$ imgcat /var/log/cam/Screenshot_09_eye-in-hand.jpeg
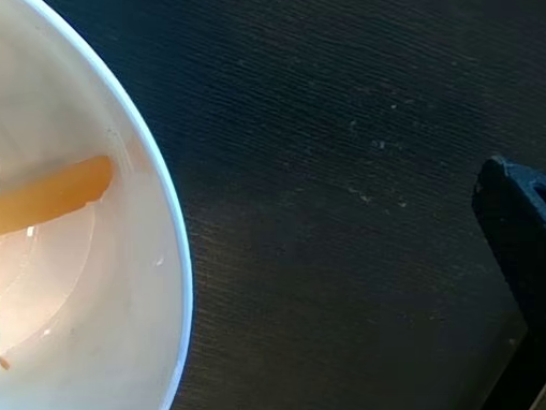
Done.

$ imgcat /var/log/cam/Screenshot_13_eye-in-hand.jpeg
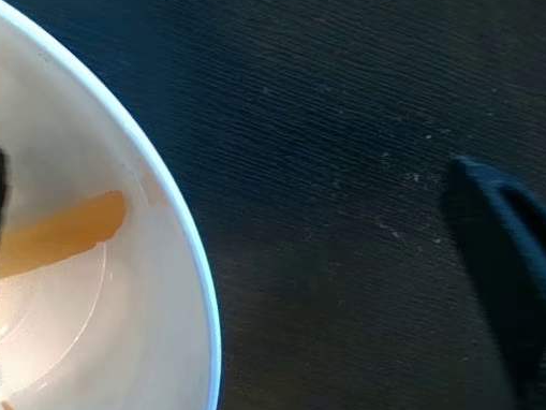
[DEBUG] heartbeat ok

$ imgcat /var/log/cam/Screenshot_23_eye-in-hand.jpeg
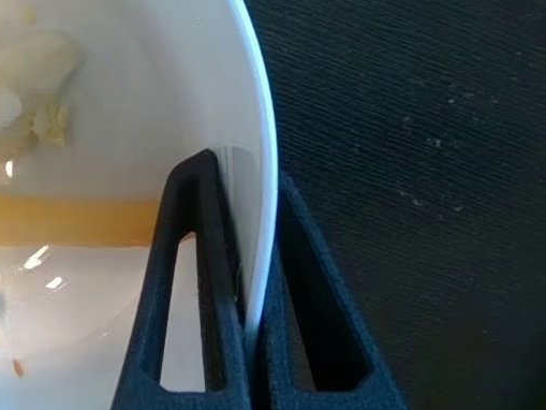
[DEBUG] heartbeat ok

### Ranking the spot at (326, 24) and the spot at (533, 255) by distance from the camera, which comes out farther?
My answer is the spot at (533, 255).

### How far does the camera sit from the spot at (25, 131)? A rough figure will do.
It's roughly 125 mm from the lens.

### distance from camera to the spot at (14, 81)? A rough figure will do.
120 mm, roughly.

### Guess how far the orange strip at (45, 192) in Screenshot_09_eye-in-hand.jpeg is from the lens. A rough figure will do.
Approximately 134 mm.

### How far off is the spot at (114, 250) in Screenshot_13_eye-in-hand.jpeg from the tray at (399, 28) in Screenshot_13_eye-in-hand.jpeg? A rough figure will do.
I'd say 67 mm.

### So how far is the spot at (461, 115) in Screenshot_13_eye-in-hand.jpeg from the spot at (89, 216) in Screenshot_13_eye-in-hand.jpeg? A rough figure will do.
About 73 mm.

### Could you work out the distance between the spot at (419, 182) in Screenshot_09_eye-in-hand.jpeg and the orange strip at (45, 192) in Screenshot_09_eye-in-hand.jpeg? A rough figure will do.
Estimated: 80 mm.

